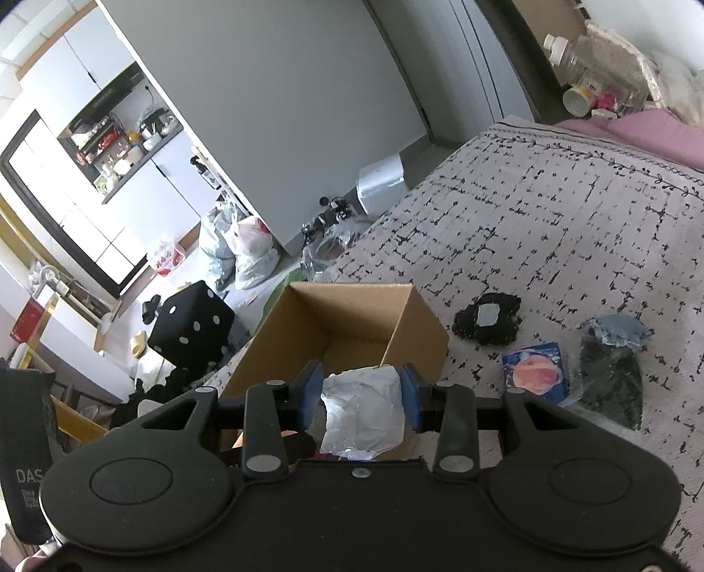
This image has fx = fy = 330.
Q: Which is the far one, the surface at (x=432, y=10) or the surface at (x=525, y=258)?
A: the surface at (x=432, y=10)
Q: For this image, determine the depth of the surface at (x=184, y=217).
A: 2170 mm
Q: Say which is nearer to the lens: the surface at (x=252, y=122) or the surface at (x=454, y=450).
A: the surface at (x=454, y=450)
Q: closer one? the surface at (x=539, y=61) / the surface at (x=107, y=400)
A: the surface at (x=539, y=61)
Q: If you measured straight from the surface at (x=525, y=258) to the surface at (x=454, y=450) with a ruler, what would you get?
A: 313 mm
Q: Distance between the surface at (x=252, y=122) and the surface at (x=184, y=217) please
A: 1418 mm
